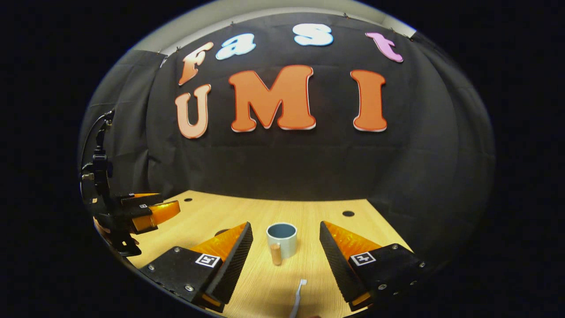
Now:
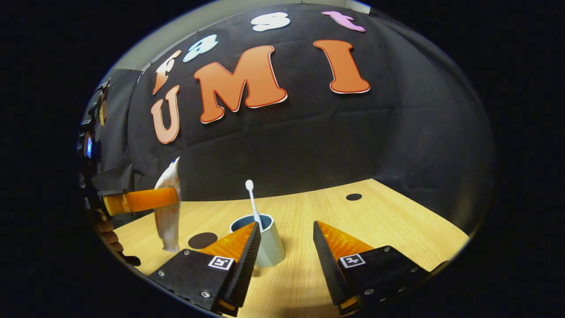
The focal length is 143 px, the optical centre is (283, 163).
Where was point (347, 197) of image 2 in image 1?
[343, 213]
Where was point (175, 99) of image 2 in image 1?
[205, 98]
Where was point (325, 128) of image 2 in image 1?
[339, 155]
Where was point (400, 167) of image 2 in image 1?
[391, 195]
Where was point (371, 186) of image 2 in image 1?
[364, 206]
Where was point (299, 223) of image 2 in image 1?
[304, 228]
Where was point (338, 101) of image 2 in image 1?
[356, 136]
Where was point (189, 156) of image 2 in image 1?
[212, 155]
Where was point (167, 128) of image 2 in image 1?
[192, 124]
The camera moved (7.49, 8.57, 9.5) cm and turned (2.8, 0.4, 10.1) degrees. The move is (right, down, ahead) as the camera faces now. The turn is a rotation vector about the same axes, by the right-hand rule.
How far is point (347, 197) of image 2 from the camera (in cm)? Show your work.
Match in image 1: (343, 213)
Lens distortion: too large to triangulate
Depth ≈ 40.7 cm
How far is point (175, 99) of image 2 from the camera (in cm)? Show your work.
Match in image 1: (205, 98)
Lens distortion: too large to triangulate
Depth ≈ 44.6 cm
